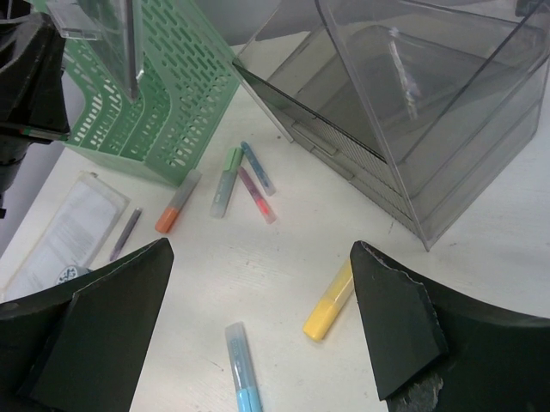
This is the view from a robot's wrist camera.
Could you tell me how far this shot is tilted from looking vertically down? 40°
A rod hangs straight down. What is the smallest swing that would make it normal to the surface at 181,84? 89°
